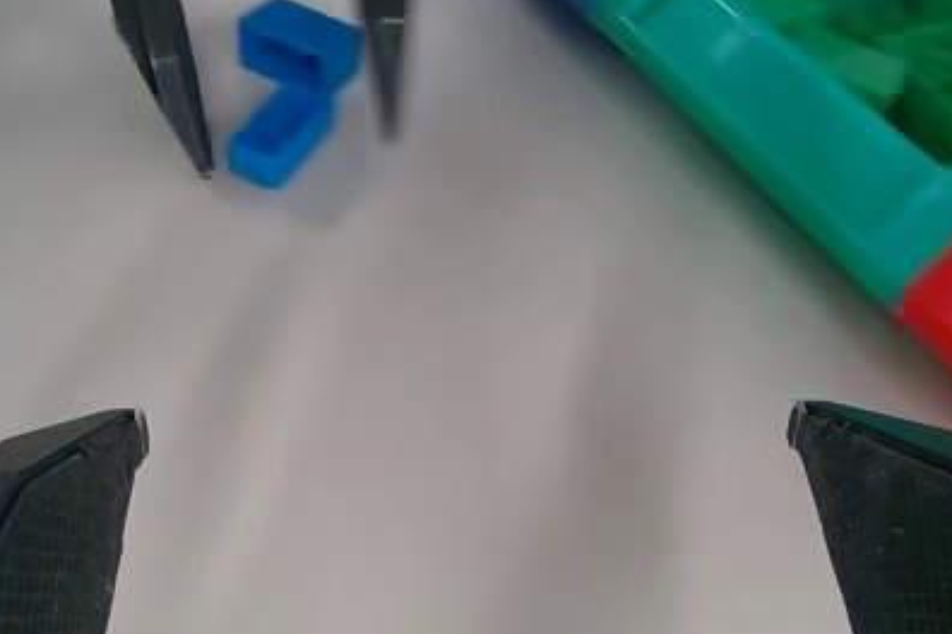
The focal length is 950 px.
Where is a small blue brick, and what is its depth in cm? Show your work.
Position in the image: (294, 44)
Edge pixels: (238, 22), (353, 70)
Size in the image = √((353 - 238)² + (70 - 22)²) = 125 px
True size ≈ 3.6 cm
Distance from the camera = focal length · true size / size in the image = 950 · 3.6 / 125 = 27.4 cm
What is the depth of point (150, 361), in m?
0.218
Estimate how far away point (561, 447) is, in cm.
20.8
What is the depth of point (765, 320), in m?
0.234
